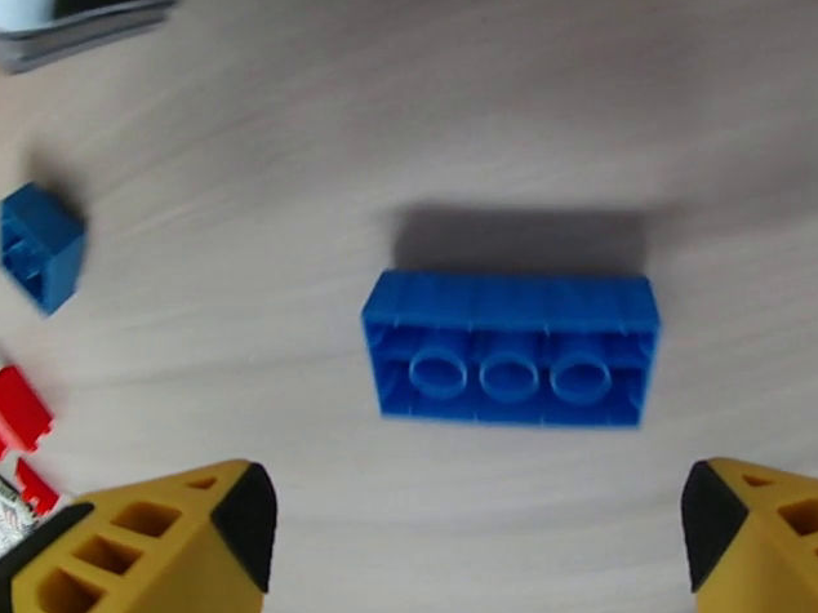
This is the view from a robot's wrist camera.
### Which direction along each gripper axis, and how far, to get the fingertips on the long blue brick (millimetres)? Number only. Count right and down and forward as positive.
3, -3, 34

